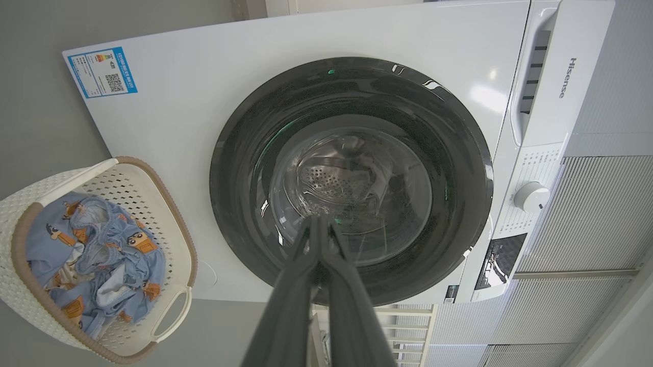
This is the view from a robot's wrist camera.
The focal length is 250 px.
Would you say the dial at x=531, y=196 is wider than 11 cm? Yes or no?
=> no
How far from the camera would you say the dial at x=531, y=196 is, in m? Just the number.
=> 0.410
